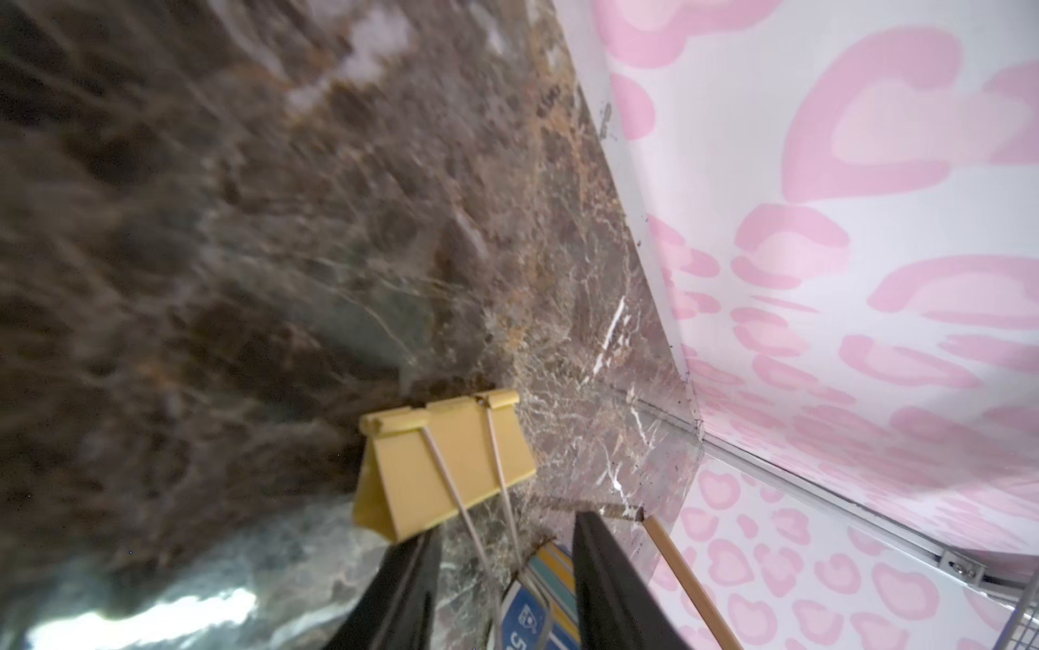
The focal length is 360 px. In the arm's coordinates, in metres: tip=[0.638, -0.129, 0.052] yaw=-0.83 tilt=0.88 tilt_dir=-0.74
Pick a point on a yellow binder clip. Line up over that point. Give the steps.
Yellow binder clip: pixel (444, 467)
Going straight down, the gripper lands at: (434, 472)
Error right in the picture ≈ -0.009 m, after correcting for the viewing angle (in raw pixels, the point is right of the landing spot)
Error up in the picture ≈ 0.017 m
Picture right, in the arm's axes = (cos(yaw), sin(yaw)) = (cos(-0.83), sin(-0.83)) = (0.675, -0.738)
Picture up, in the arm's axes = (-sin(yaw), cos(yaw)) = (0.738, 0.675)
Move = error right × picture right + error up × picture up = -0.009 × (0.675, -0.738) + 0.017 × (0.738, 0.675) = (0.006, 0.018) m
Target = tip + move = (0.638, -0.129) + (0.006, 0.018) = (0.644, -0.111) m
Distance to move = √(0.006² + 0.018²) = 0.019 m
Lined up before the move (within 0.02 m)? 0.019 < 0.02, so yes
